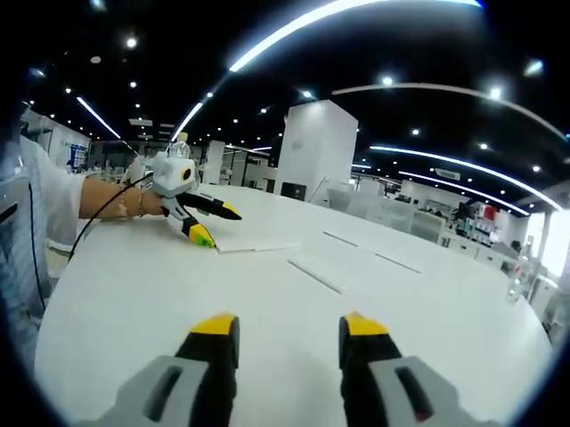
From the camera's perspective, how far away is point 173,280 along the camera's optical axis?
177 millimetres

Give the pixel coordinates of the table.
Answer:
(125,302)

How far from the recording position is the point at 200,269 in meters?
0.217

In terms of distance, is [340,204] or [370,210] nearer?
[370,210]

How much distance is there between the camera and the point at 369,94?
7.814 feet

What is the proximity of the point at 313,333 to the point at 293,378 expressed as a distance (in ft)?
0.178

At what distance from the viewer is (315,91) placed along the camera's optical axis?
263.6 cm

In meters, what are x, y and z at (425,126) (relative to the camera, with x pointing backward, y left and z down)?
(-2.597, -2.779, -2.048)

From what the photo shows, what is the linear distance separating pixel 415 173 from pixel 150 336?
19.858 ft

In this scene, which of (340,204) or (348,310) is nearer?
(348,310)

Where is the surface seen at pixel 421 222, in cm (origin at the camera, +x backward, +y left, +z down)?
(-162.7, -142.8, -5.7)

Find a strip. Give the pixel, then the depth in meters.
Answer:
(313, 275), 0.262 meters

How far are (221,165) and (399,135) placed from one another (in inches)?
192.46

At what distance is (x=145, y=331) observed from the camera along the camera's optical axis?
0.099m

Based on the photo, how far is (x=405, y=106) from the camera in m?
2.282

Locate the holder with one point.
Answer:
(258,238)

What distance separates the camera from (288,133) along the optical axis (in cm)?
317.9

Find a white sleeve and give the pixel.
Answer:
(44,200)

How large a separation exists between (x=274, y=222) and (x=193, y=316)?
0.424 metres

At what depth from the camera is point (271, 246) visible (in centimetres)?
34.8

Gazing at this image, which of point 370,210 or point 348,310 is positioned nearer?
point 348,310
